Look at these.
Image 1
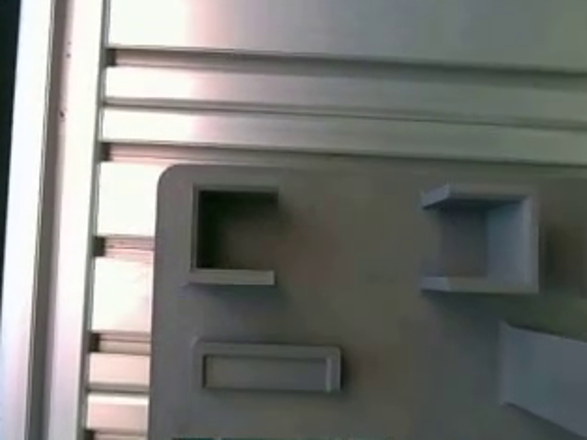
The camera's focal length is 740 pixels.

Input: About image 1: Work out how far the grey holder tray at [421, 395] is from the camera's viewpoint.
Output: 0.303 m
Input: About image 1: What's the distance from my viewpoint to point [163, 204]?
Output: 0.301 m
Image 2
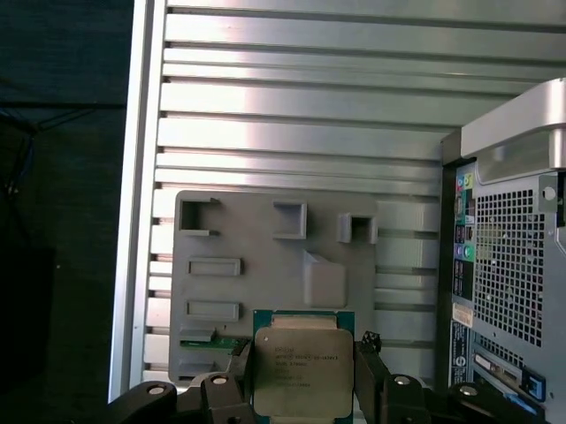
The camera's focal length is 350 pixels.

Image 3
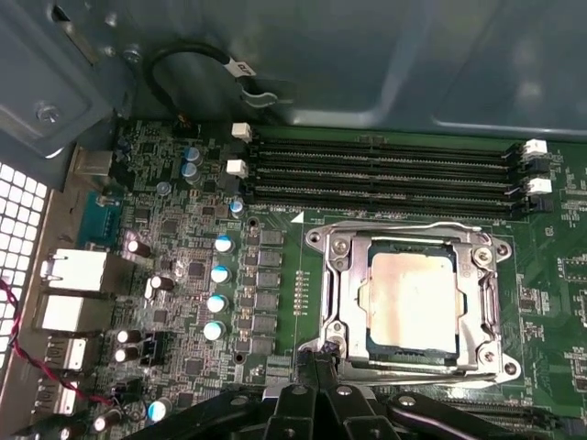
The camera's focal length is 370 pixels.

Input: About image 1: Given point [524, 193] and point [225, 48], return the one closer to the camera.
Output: point [524, 193]
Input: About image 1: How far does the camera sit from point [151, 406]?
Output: 0.294 m
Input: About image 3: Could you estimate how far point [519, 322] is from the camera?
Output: 0.175 m
